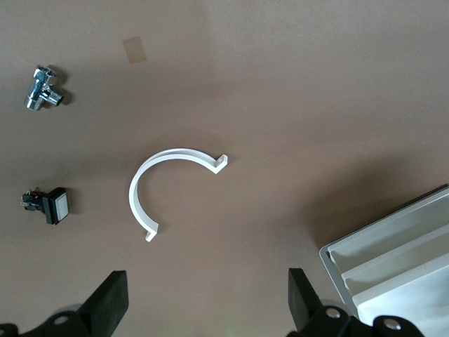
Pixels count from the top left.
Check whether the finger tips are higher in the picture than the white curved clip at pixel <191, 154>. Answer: no
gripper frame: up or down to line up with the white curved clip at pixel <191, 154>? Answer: up
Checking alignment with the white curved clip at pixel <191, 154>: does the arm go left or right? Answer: left
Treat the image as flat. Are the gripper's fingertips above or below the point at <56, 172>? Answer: below
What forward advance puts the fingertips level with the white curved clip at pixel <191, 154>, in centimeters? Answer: 24.7
